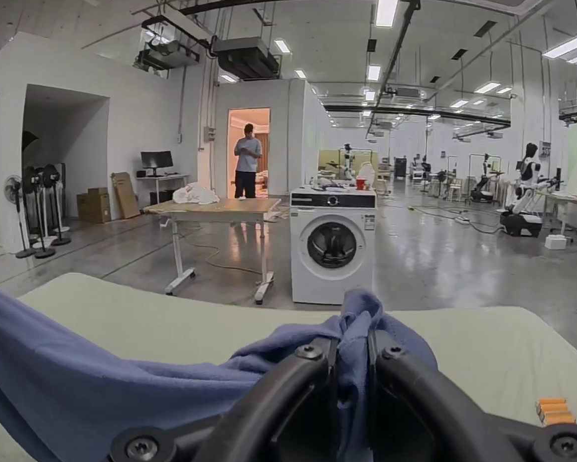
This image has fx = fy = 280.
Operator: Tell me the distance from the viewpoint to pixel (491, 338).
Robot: ~63.5 centimetres
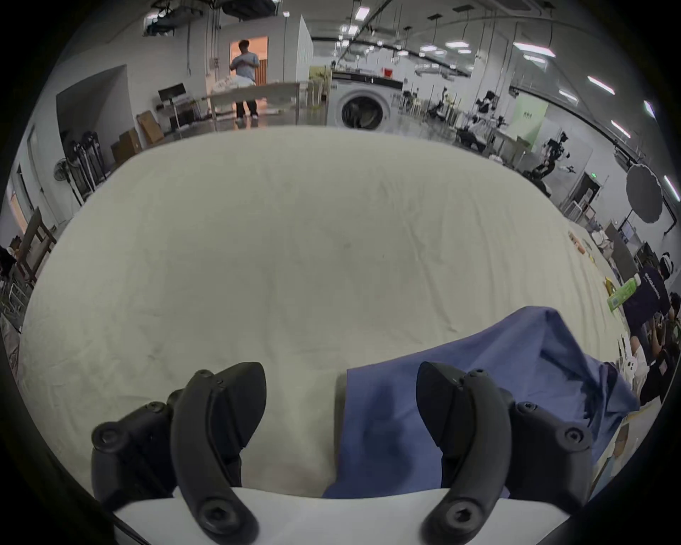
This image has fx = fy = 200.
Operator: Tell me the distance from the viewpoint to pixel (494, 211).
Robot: ~33.0 centimetres
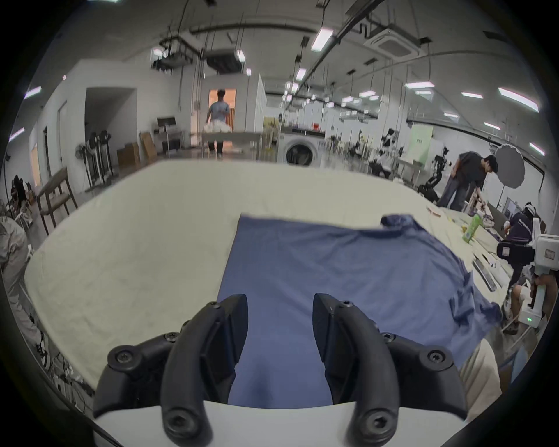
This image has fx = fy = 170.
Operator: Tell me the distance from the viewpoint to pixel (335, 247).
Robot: ~35.8 centimetres
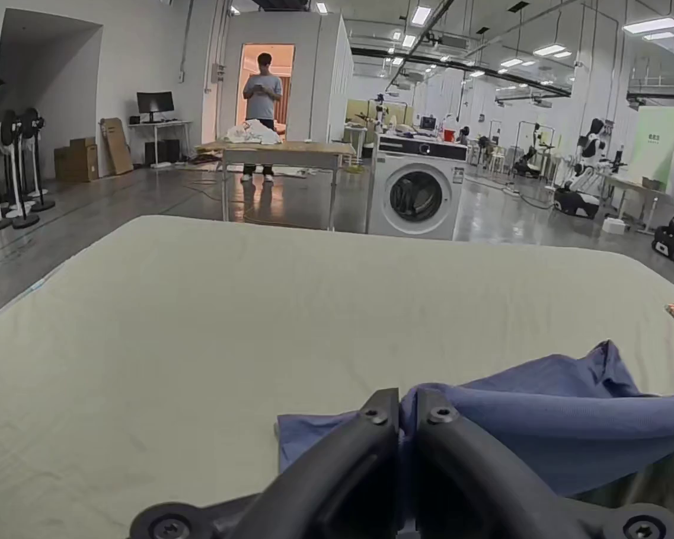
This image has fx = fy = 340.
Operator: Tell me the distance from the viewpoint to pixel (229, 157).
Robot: ~205.1 centimetres
